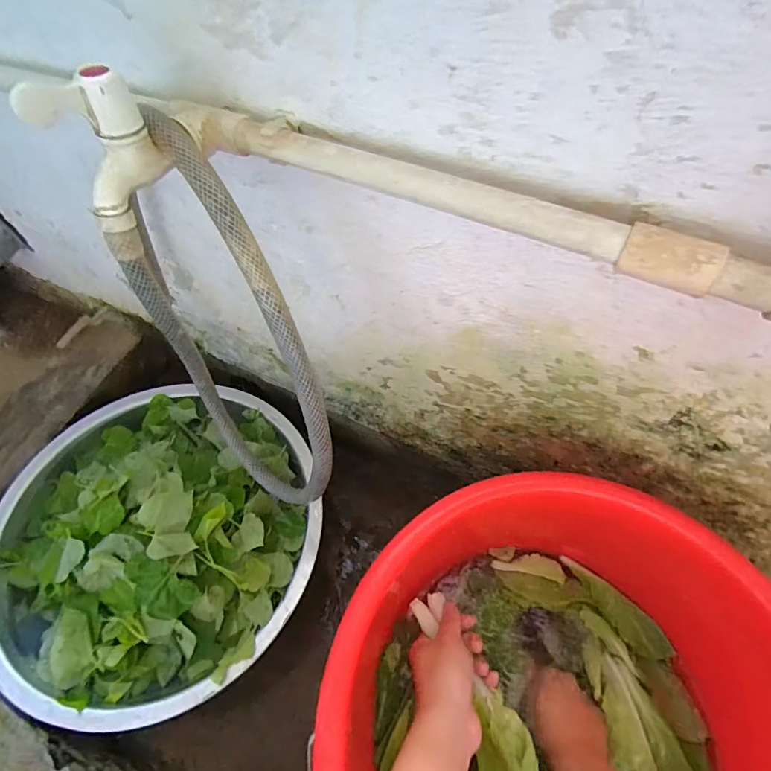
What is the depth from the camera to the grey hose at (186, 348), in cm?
36.6
